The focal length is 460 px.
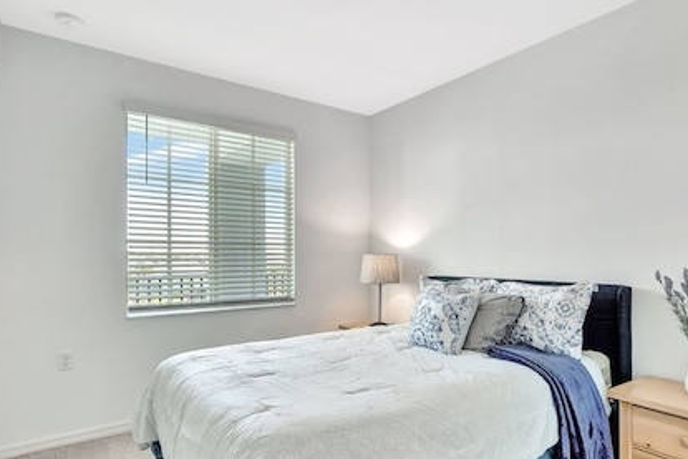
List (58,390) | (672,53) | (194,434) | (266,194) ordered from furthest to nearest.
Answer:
(266,194) > (58,390) > (672,53) > (194,434)

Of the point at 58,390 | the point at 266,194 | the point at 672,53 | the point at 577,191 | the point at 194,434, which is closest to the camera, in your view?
the point at 194,434

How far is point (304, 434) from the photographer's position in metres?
1.46

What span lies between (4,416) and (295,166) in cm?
272

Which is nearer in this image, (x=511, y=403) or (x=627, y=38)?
(x=511, y=403)

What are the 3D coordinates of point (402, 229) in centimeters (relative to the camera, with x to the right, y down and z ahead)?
(57, 1, 427)

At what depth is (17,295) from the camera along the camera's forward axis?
3202mm

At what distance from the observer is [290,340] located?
2806mm

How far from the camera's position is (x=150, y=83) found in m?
3.67

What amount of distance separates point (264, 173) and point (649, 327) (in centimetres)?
317

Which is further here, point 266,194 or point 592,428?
point 266,194

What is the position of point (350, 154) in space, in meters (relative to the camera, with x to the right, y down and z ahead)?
(0.09, -0.74, 4.66)

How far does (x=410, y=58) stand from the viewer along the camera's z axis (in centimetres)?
336

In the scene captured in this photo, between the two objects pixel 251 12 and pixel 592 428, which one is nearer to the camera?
pixel 592 428

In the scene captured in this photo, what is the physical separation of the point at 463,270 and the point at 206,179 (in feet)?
7.23

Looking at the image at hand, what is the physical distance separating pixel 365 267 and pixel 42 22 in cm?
283

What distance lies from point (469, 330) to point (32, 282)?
2833 millimetres

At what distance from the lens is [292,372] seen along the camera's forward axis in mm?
2162

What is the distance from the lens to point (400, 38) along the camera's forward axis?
3.07 metres

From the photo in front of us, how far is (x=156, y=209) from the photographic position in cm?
367

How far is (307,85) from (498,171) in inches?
70.5

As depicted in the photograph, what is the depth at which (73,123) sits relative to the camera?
11.2 ft

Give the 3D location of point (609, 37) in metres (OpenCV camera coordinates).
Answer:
(1.59, -1.15, 2.59)
